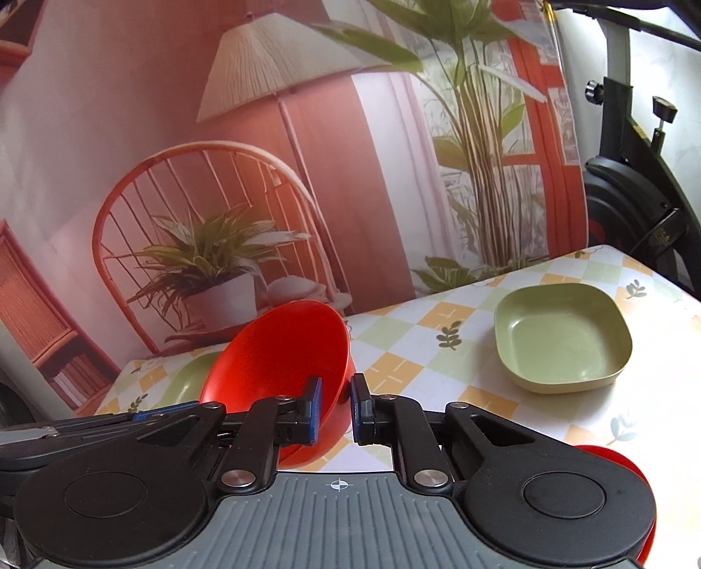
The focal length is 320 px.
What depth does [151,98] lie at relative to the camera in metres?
0.35

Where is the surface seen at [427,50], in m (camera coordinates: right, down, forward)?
(0.142, -0.393, 0.376)

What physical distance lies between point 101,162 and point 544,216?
78.1cm

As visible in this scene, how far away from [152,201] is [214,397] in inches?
15.81

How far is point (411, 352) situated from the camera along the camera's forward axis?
37.4 centimetres

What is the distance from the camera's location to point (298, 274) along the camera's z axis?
57.3cm

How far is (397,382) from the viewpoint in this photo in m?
0.34

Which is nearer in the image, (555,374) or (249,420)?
(249,420)

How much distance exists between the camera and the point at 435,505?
0.05 metres

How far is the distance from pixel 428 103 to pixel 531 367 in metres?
0.41

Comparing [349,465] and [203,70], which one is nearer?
[349,465]

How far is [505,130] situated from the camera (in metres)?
0.44

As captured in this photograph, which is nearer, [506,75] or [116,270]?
[506,75]

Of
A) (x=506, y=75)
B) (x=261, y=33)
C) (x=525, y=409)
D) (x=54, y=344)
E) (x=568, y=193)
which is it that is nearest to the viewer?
(x=525, y=409)

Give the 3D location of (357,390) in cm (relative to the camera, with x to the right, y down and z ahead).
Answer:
(0.8, 3.1, 11.8)

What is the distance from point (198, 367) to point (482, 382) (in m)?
0.38

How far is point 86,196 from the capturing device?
40.7 centimetres

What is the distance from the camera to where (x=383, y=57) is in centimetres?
37.9

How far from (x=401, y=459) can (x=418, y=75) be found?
52.4cm

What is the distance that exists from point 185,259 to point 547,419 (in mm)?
564

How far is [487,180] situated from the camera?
1.608 ft

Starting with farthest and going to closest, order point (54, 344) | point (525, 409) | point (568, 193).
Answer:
point (54, 344), point (568, 193), point (525, 409)

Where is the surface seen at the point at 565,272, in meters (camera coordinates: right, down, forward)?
(0.329, -0.048, 0.382)
